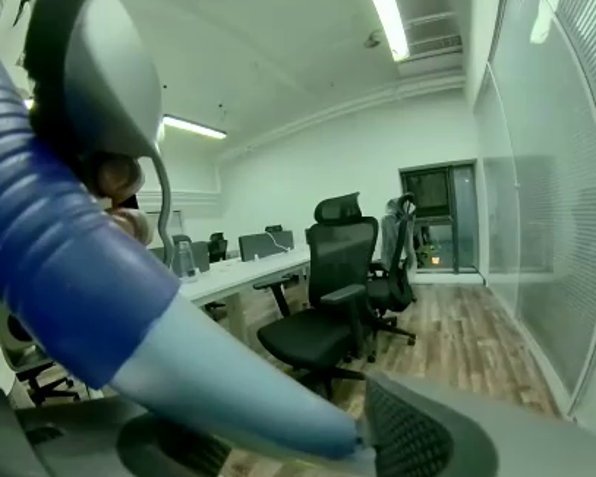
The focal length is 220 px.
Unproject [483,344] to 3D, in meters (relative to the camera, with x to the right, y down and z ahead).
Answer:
(1.476, 0.800, 1.306)

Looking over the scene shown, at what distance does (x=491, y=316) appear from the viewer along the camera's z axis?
5.558 feet

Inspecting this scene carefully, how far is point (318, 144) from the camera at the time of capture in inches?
150.85

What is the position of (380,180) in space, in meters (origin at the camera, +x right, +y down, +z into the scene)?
(1.313, -0.950, 3.431)

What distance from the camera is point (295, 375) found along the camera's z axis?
140.9 centimetres

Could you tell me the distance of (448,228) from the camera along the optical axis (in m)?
3.215

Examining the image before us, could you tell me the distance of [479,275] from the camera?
2772mm

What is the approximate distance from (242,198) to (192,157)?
140.4 cm

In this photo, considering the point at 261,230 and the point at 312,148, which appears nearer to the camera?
the point at 312,148

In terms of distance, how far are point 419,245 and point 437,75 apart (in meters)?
2.635

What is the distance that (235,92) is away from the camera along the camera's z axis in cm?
334.1

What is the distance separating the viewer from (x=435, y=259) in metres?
3.388

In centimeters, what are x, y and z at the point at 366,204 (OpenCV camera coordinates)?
(113.8, -58.3, 358.9)

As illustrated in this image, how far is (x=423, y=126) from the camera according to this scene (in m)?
2.947

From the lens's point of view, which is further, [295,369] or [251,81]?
[251,81]

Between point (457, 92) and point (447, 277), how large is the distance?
9.251ft

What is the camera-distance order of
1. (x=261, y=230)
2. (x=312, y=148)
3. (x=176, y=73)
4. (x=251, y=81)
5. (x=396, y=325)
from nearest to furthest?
(x=396, y=325) → (x=176, y=73) → (x=251, y=81) → (x=312, y=148) → (x=261, y=230)

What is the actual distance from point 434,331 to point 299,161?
11.435 feet

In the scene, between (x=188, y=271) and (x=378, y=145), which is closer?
(x=188, y=271)

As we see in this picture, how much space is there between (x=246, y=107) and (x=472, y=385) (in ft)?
15.742

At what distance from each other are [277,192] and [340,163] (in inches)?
53.98

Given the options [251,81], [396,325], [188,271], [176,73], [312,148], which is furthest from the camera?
[312,148]

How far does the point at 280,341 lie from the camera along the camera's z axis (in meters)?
1.057
